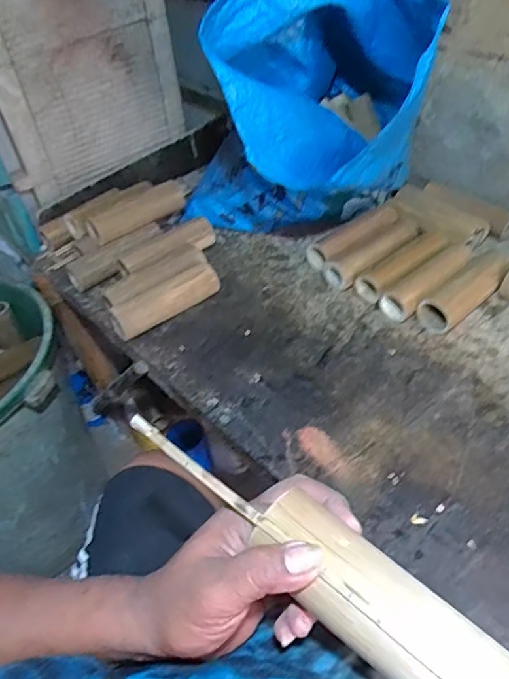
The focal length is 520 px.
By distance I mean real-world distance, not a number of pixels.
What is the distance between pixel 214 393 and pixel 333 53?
0.654 meters

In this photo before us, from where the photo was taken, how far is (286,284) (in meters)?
0.906

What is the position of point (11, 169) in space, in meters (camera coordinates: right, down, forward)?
(-0.490, -0.342, 1.051)

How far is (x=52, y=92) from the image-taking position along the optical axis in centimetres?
94.3

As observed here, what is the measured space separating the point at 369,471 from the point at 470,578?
5.97 inches

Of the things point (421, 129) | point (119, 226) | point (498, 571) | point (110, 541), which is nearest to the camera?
point (498, 571)

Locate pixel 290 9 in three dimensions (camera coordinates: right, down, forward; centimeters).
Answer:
(4.9, -44.7, 70.6)

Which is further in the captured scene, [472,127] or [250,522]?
[472,127]

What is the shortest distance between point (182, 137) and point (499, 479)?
954 millimetres

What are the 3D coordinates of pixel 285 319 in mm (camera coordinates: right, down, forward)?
(50, -32, 837)

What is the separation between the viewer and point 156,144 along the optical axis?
1.143 meters

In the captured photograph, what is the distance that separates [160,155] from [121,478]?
76.2 cm

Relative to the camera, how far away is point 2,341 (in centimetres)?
105.2

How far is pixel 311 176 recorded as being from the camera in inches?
30.96

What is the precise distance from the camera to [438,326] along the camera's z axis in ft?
2.609

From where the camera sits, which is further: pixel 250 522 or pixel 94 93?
pixel 94 93

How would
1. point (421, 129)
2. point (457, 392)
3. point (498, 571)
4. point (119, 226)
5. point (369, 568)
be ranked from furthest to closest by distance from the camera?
point (421, 129) > point (119, 226) > point (457, 392) > point (498, 571) > point (369, 568)

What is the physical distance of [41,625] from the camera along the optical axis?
1.038ft

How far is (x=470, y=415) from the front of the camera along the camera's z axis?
67.8cm

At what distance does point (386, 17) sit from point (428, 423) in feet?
1.996

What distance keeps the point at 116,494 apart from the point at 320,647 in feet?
1.253

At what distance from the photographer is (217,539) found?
0.301 m
